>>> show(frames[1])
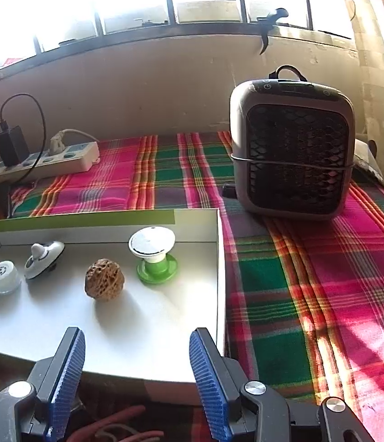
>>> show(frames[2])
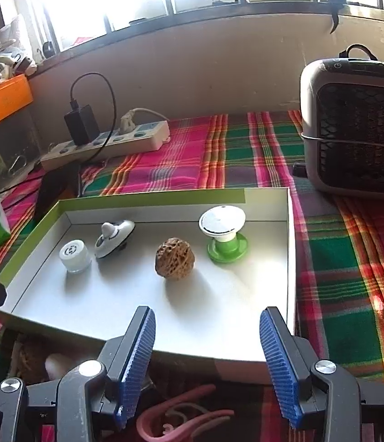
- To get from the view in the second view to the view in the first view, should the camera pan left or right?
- Right.
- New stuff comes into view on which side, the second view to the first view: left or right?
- Right.
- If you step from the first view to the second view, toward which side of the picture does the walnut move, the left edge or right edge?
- Right edge.
